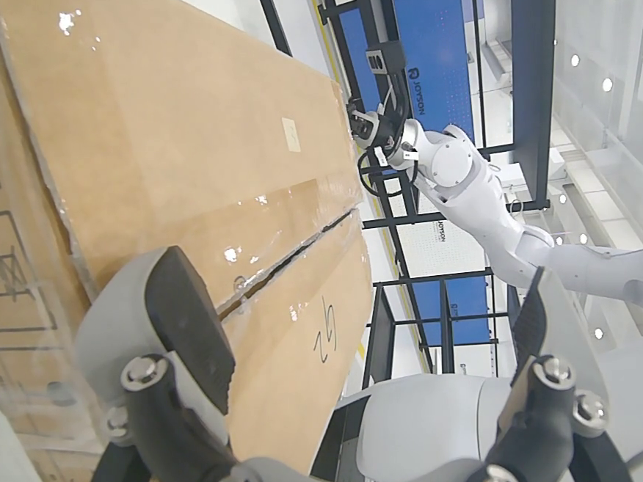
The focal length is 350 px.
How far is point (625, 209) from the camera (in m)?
4.560
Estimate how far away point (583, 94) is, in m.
5.232
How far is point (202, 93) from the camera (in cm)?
13.7
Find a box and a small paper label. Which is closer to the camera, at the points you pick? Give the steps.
Box: pixel (97, 121), depth ≈ 9.0 cm
Small paper label: pixel (289, 126), depth ≈ 21.8 cm
Depths: 9.0 < 21.8
Closer to the camera: box
